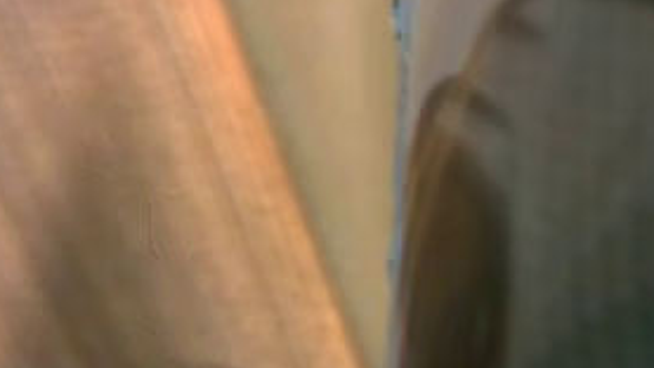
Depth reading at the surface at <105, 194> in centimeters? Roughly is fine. approximately 24 cm
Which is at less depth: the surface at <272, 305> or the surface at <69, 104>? the surface at <69, 104>
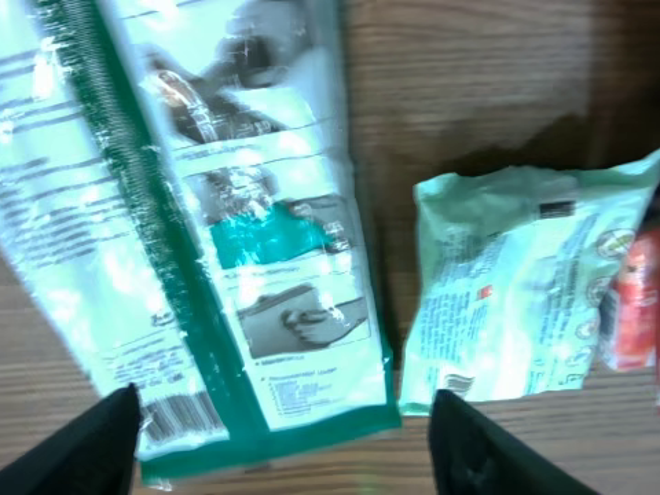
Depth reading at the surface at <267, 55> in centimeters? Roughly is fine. approximately 14 cm
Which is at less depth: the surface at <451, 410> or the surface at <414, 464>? the surface at <451, 410>
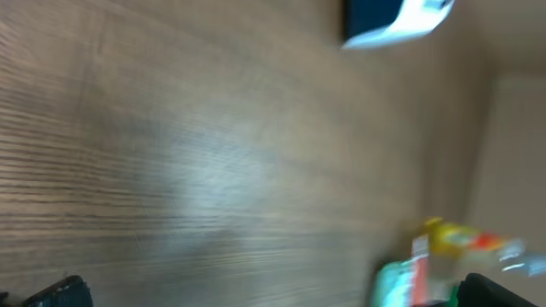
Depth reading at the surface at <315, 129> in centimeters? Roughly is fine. approximately 31 cm
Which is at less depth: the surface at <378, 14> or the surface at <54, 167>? the surface at <54, 167>
